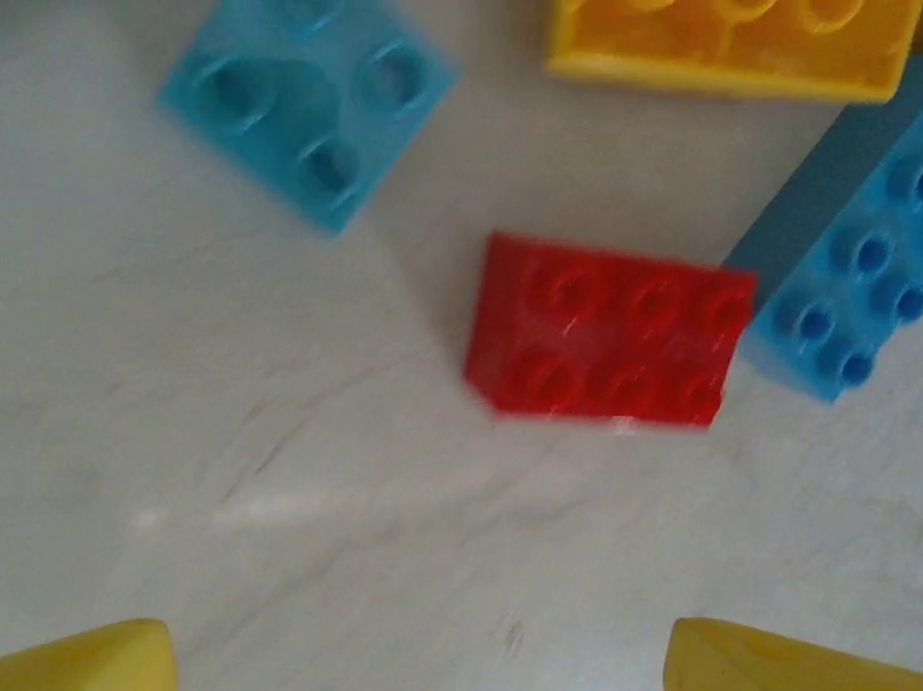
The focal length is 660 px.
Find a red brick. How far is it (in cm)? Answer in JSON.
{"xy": [610, 327], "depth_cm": 11.8}
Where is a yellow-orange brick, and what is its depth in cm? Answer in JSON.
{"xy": [727, 42], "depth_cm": 10.5}
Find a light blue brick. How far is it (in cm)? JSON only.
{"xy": [307, 93], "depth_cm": 9.3}
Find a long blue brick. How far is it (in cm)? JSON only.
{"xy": [870, 269], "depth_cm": 12.6}
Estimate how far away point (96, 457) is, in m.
0.123
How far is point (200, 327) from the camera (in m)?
0.120
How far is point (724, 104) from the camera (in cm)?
13.0
